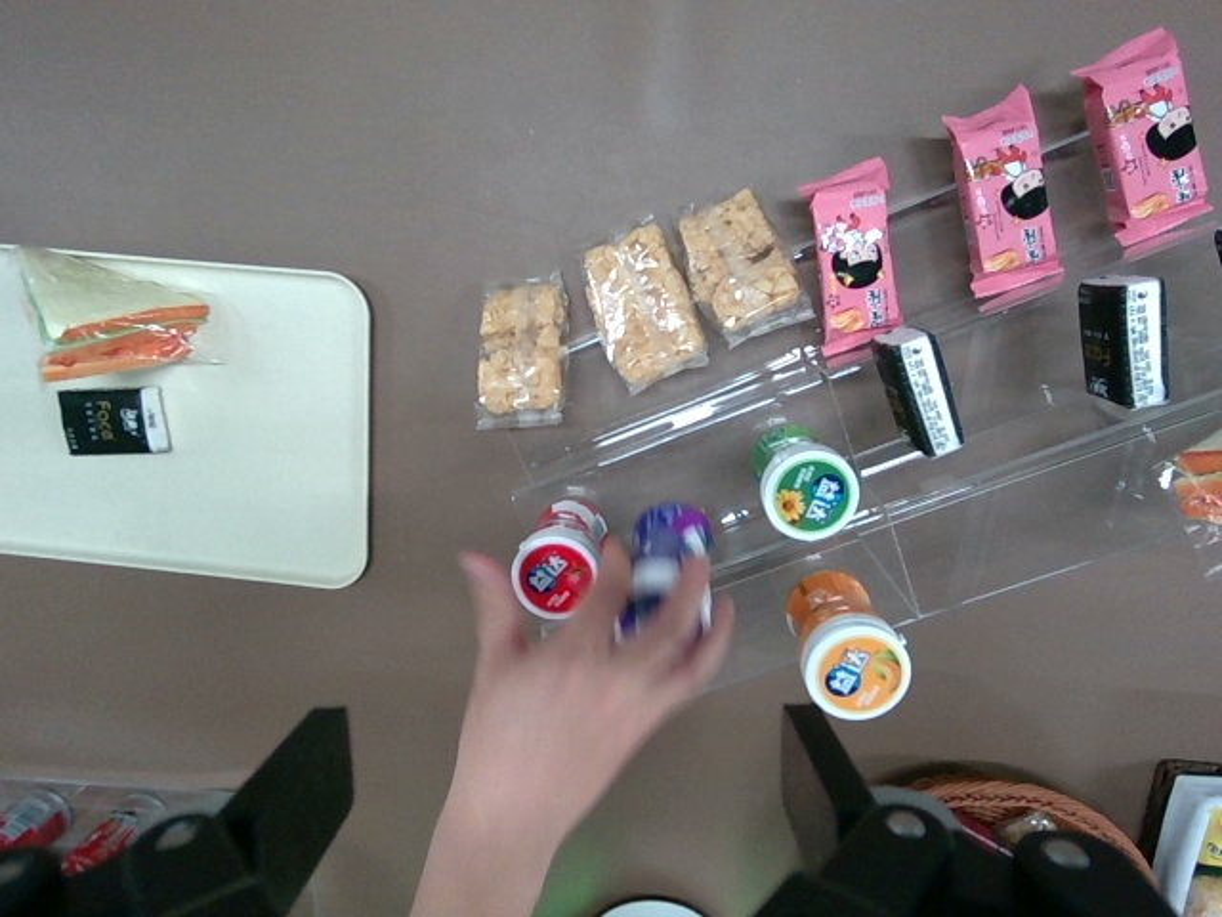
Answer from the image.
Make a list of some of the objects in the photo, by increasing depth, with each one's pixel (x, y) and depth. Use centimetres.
orange bottle: [854, 665]; 37.6 cm
pink snack package: [1138, 115]; 46.3 cm
pink snack package: [999, 180]; 47.3 cm
pink snack package: [848, 207]; 48.4 cm
clear acrylic display stand: [1049, 478]; 57.0 cm
brown wicker basket: [990, 801]; 59.7 cm
white tray: [264, 476]; 62.0 cm
clear acrylic display stand: [90, 801]; 69.6 cm

